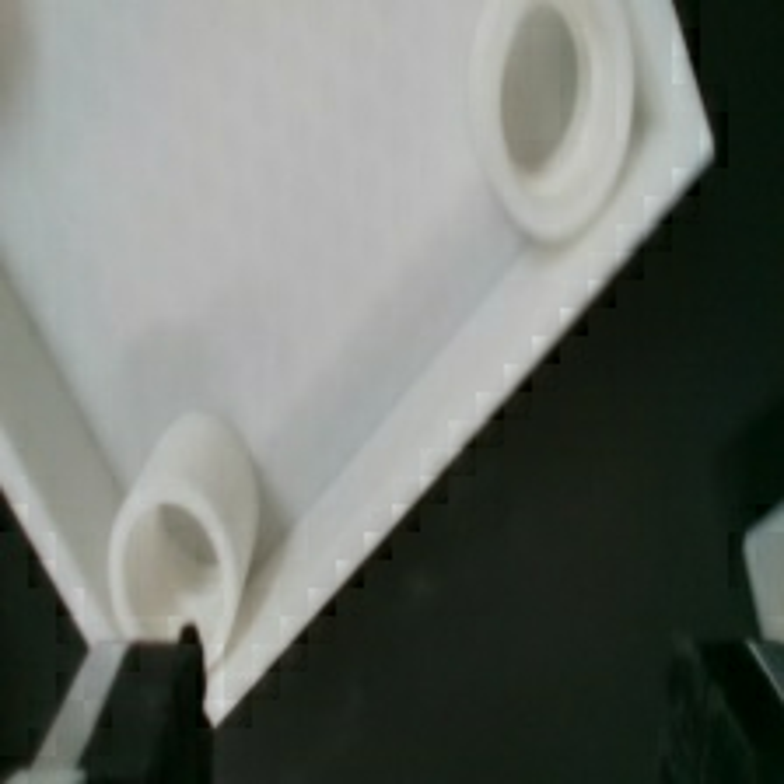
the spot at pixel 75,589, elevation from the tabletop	0.03 meters
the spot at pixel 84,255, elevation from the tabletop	0.00 meters
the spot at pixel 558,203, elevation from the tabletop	0.02 meters
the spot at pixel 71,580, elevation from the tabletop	0.03 meters
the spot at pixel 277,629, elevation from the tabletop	0.03 meters
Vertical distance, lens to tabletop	0.16 meters
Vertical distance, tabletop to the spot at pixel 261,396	0.00 meters
